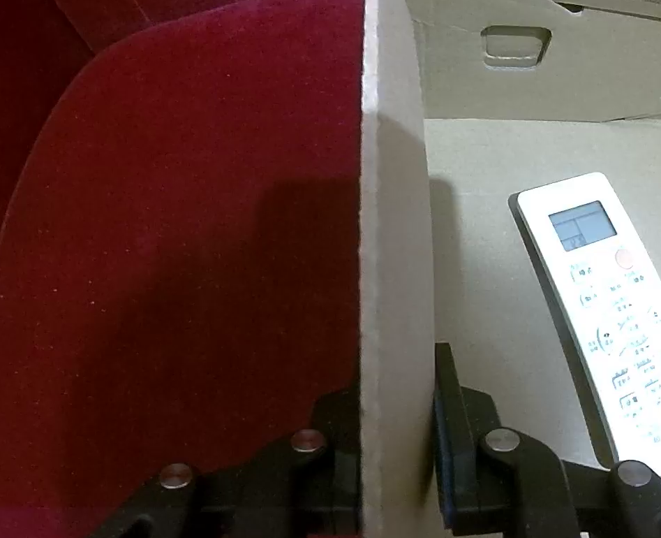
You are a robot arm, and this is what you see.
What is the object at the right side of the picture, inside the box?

It is a white remote control with a small grey screen and several buttons.

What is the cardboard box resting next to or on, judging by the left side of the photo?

A red fabric surface

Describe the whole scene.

A black gripper straddles the upright wall of a cardboard box, with one finger on each side. Inside the box on the right lies a white remote control with a small display, and a cutout handle is visible in the box's far wall. On the left, outside the box, is a deep red, fabric-like surface partly in shadow.

Which is the far one, pixel <260, 220> or the white remote seen at <617, 316>?

pixel <260, 220>

